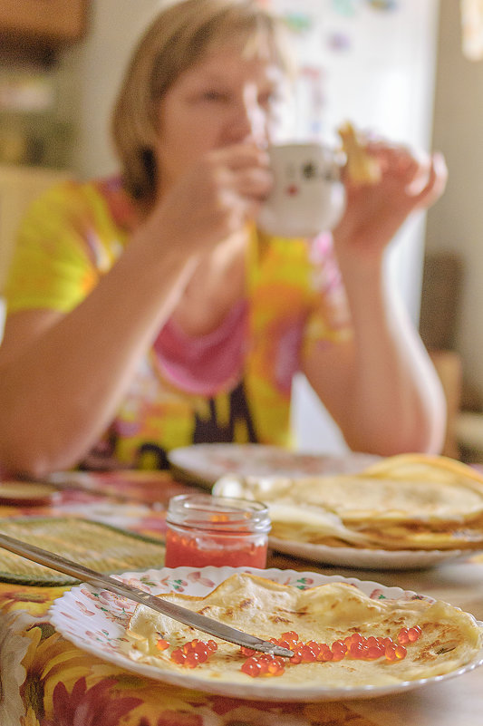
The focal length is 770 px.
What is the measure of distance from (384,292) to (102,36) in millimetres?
1918

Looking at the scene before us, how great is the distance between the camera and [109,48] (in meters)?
2.72

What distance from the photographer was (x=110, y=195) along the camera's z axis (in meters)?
1.50

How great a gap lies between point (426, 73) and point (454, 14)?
871 millimetres

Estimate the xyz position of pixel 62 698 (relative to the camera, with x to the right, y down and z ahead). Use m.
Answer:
(-0.10, 0.18, 0.42)

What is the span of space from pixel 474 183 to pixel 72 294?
8.47 ft

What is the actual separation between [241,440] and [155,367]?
8.6 inches

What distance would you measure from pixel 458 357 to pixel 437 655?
3.15 m

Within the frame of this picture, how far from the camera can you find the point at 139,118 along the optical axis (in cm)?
143

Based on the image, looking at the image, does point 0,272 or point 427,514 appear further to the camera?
point 0,272

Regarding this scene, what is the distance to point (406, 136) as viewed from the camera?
2887 millimetres

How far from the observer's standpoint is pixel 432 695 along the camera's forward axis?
1.38 ft

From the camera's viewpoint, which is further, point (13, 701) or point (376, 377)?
point (376, 377)

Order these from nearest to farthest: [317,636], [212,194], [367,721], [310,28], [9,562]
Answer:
[367,721] → [317,636] → [9,562] → [212,194] → [310,28]

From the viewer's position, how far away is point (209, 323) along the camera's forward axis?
59.4 inches

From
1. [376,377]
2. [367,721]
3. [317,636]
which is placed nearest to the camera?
[367,721]

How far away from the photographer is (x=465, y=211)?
11.4 ft

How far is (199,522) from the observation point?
611 mm

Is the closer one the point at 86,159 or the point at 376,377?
the point at 376,377

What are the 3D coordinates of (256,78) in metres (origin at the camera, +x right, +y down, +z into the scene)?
(0.03, -0.51, 1.38)

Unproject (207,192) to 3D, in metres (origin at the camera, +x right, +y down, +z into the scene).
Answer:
(-0.05, -0.23, 1.04)

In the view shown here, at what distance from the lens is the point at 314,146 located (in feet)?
3.61

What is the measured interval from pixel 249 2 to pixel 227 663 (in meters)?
1.31
